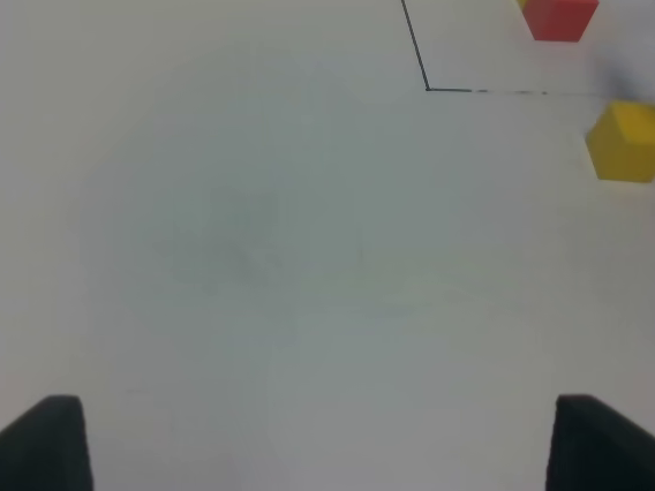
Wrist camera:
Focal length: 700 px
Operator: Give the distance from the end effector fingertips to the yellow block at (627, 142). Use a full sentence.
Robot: The yellow block at (627, 142) sits 42.6 cm from the gripper's fingertips.
